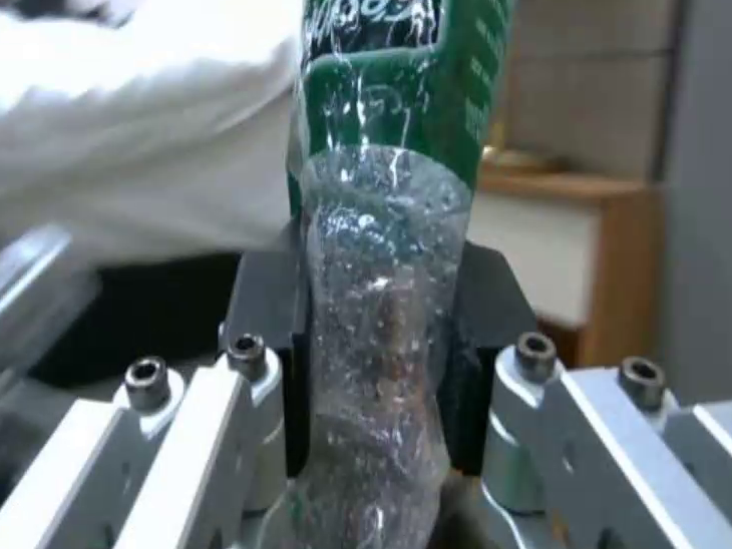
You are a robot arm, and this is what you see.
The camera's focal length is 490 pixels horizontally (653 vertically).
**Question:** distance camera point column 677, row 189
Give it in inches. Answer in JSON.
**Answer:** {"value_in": 36.1}

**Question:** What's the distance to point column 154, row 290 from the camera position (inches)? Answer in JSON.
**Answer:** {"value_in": 28.4}

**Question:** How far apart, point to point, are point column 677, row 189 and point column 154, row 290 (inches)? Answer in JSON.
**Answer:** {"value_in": 36.1}

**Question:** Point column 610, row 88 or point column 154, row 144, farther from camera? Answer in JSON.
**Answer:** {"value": "point column 610, row 88"}

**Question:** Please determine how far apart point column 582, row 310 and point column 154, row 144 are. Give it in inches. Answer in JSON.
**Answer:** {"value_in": 25.0}

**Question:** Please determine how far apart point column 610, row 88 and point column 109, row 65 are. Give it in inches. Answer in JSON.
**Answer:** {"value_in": 35.1}

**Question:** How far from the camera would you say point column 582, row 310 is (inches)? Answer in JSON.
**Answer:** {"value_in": 29.3}

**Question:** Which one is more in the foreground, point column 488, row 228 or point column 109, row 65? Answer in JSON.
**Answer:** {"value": "point column 109, row 65"}

